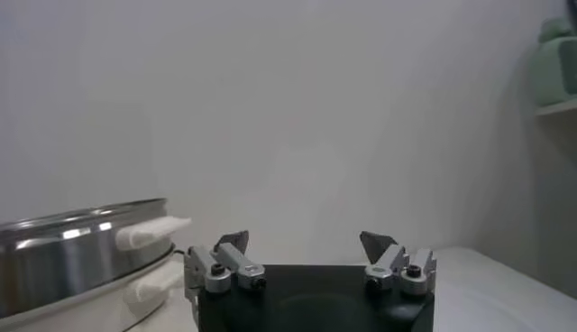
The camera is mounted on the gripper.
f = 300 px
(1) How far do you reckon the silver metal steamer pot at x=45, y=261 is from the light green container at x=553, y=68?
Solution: approximately 90.5 cm
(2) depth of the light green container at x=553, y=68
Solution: approximately 62.3 cm
